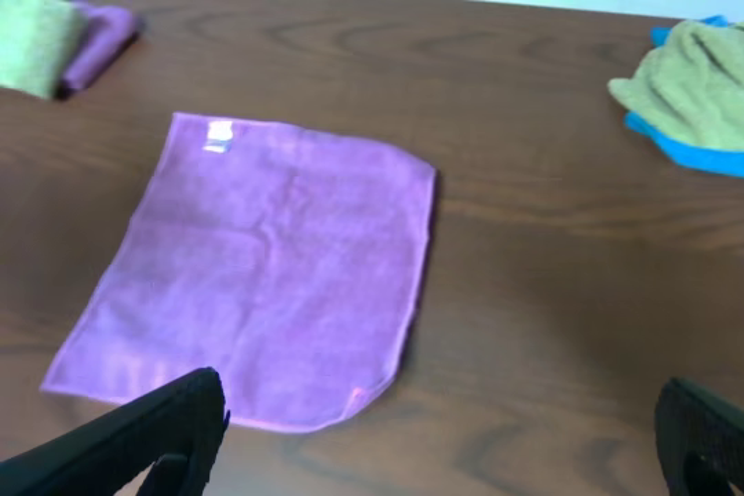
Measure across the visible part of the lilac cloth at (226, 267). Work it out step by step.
Actual size ≈ 28.9 cm
Opposite edges: (120, 248), (415, 303)
Size in pixels = √((415 - 120)² + (303 - 248)²) = 300 px
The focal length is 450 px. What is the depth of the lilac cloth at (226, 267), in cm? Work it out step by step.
Distance = focal length · actual size / size in pixels = 450 · 28.9 / 300 = 43.4 cm
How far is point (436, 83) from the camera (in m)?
0.526
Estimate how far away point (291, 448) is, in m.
0.342
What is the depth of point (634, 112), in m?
0.481
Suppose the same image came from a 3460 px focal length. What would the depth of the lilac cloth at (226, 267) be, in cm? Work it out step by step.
Distance = focal length · actual size / size in pixels = 3460 · 28.9 / 300 = 333.3 cm
